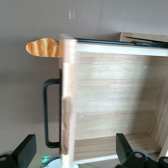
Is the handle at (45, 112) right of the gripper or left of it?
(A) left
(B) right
A
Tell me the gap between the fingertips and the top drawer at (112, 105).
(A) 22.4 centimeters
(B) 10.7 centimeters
A
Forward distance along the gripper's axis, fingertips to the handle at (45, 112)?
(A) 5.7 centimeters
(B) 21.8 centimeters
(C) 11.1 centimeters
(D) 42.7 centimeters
C
